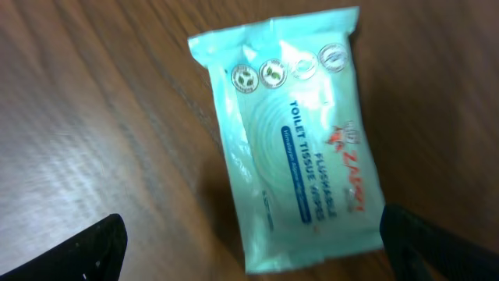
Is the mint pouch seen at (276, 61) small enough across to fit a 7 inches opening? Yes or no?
Yes
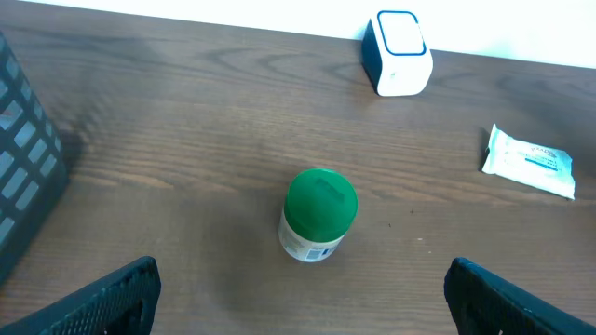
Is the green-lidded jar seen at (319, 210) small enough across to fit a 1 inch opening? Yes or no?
No
